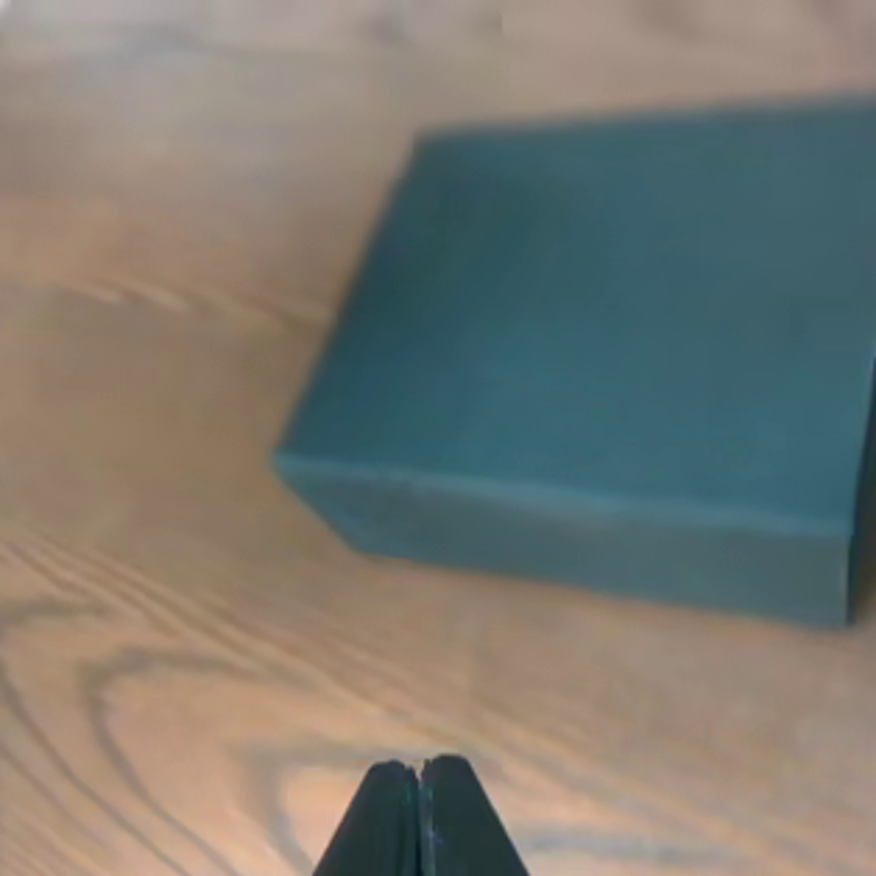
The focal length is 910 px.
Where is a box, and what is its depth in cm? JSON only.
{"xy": [620, 352], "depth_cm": 30.7}
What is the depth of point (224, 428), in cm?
49.2
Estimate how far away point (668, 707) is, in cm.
33.3
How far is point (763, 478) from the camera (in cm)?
26.6
